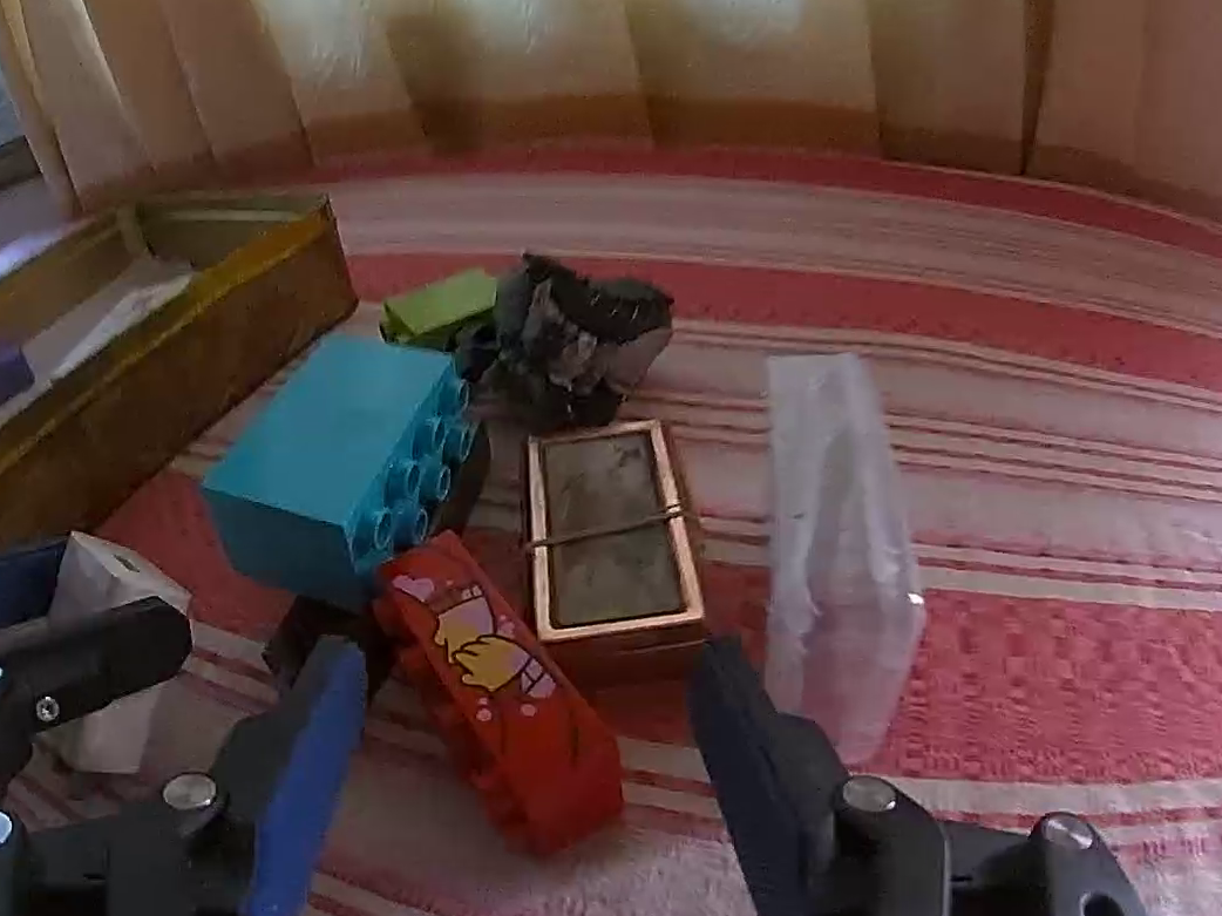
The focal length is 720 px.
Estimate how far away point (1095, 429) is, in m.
0.190
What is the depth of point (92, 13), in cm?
42.0
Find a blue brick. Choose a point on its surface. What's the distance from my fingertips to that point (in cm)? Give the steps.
Where the fingertips would meet: pixel (530, 664), depth ≈ 12.9 cm
Blue brick: pixel (335, 480), depth ≈ 15.0 cm
Ahead = object depth − fingertip depth = 15.0 − 12.9 = 2.1 cm
Right of the fingertips ≈ -4.1 cm
Down from the fingertips ≈ -3.4 cm
Straight-line distance = √(ahead² + right² + down²) = √(2.1² + (-4.1)² + (-3.4)²) = 5.7 cm
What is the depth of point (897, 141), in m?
0.390
